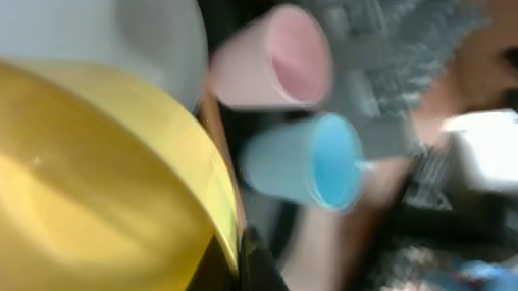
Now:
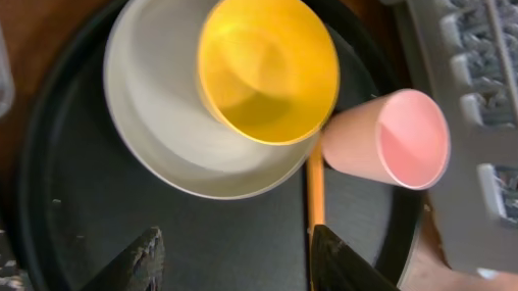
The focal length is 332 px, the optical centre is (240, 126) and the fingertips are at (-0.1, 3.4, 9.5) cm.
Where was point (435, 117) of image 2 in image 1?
[313, 29]
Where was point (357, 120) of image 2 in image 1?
[242, 47]
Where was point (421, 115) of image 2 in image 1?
[299, 30]
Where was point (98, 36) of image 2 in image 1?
out of view
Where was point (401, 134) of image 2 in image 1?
[286, 54]
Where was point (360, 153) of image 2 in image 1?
[251, 81]
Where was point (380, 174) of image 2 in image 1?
[275, 98]
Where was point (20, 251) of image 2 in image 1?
out of view
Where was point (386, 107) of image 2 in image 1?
[269, 26]
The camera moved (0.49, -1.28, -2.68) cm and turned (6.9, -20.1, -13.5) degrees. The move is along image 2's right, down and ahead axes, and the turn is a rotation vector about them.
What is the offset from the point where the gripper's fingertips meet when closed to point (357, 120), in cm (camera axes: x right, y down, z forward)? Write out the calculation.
Match in image 1: (242, 47)
Lens distortion: small
With the camera's turn undone = (242, 47) rotated by (-6.9, 20.1, 13.5) degrees = (377, 101)
Shift in x = 377 − 357 = 20 px
Pixels from centre = 377 − 240 = 137 px
Depth = (focal length × move right − pixels from centre × move ahead) / shift = (332 × 0.49 − 137 × (-2.68)) / 20 = (162.68 − (-367.16)) / 20 = 529.84 / 20 = 26.5 cm
Right of the camera = (x − centre x) × depth / focal length = (357 − 240) × 26.5 / 332 = 9.3 cm
Down from the camera = (y − centre y) × depth / focal length = (120 − 126) × 26.5 / 332 = -0.5 cm
From the fingertips = (right, down, depth) − fingertips = (9.3, -0.5, 26.5) − (-0.1, 3.4, 9.5) = (9.4, -3.9, 17.0) cm
If I closed now, would that point be between the fingertips? no
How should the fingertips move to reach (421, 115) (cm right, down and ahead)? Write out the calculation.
Match in image 1: (299, 30)
Lens distortion: small
With the camera's turn undone = (299, 30) rotated by (-6.9, 20.1, 13.5) degrees = (448, 94)
Shift in x = 448 − 421 = 27 px
Pixels from centre = 448 − 240 = 208 px
Depth = (focal length × move right − pixels from centre × move ahead) / shift = (332 × 0.49 − 208 × (-2.68)) / 27 = (162.68 − (-557.44)) / 27 = 720.12 / 27 = 26.7 cm
Right of the camera = (x − centre x) × depth / focal length = (421 − 240) × 26.7 / 332 = 14.6 cm
Down from the camera = (y − centre y) × depth / focal length = (115 − 126) × 26.7 / 332 = -0.9 cm
From the fingertips = (right, down, depth) − fingertips = (14.6, -0.9, 26.7) − (-0.1, 3.4, 9.5) = (14.7, -4.3, 17.2) cm
If I closed now, would that point be between the fingertips? no
